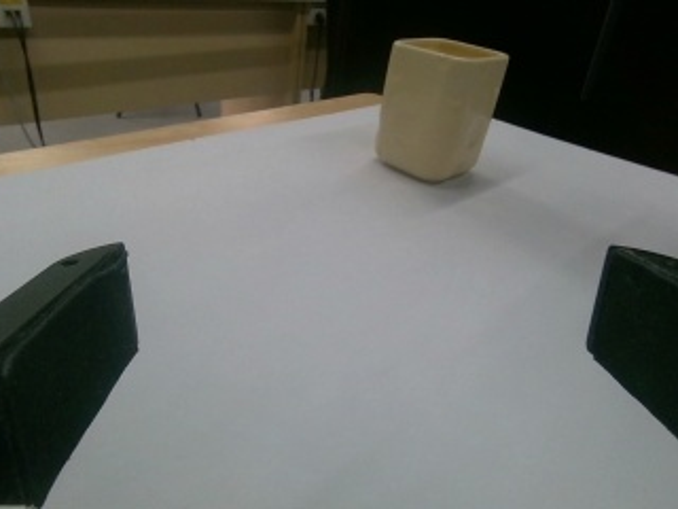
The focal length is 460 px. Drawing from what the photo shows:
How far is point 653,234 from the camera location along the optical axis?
0.401 m

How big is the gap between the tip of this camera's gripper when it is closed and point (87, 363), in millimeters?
61

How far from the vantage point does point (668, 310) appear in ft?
0.265

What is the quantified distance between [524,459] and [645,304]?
0.143 meters

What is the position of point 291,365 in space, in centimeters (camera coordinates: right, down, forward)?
(-2.4, 5.5, 22.6)

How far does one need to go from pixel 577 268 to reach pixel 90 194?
1.196ft

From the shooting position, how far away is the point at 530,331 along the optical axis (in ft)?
0.899

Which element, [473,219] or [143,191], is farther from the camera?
[473,219]

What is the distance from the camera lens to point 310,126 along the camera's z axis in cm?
52.8

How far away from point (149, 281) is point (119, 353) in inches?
7.59

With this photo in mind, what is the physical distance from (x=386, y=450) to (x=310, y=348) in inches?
2.54

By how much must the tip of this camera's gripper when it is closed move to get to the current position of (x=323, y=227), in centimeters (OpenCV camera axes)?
(-1.6, -2.2, 23.0)

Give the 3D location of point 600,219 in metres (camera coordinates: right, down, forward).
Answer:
(0.229, -0.031, 0.416)

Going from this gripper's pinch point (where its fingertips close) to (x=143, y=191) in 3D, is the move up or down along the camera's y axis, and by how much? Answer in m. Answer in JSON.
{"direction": "up", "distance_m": 0.051}

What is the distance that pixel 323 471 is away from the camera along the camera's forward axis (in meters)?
0.183

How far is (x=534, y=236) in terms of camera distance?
373 mm

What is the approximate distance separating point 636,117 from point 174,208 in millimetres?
867

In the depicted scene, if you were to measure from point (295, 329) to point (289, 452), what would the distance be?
7.3cm

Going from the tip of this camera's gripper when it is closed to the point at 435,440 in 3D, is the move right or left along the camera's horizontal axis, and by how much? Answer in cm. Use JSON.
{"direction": "right", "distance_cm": 3.8}

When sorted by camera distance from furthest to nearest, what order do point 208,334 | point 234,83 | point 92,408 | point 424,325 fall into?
point 234,83 → point 424,325 → point 208,334 → point 92,408

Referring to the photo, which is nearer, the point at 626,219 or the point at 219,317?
the point at 219,317

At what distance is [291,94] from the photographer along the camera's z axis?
2003 millimetres

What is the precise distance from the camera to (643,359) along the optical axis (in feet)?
0.281

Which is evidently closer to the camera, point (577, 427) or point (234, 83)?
point (577, 427)

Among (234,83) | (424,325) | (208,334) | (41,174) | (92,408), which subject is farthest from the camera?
(234,83)

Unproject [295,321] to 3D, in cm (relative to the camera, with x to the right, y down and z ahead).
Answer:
(-2.4, 3.7, 25.3)

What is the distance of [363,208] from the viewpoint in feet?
1.231
